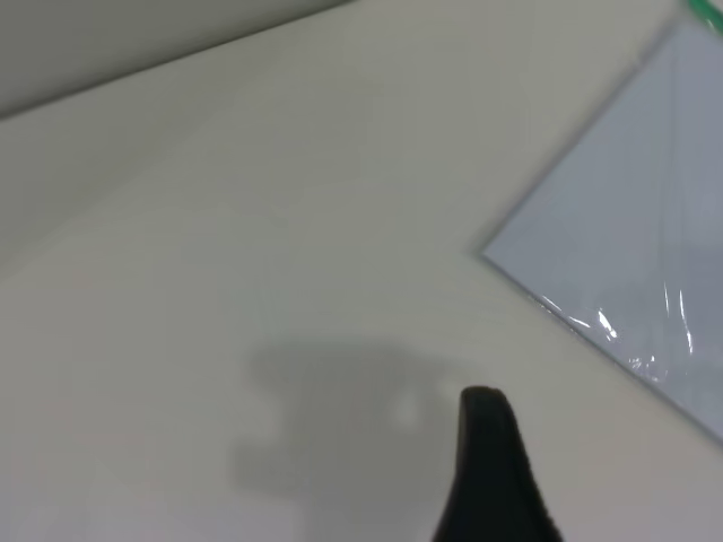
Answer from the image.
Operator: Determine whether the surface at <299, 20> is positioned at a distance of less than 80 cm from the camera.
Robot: Yes.
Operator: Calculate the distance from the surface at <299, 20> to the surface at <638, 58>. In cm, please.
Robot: About 22.0 cm.
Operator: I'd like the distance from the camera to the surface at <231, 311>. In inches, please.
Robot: About 16.4 in.
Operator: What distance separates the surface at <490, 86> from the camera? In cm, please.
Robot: About 44.4 cm.
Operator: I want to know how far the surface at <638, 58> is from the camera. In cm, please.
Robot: About 44.7 cm.
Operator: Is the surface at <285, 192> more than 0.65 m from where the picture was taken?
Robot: No.
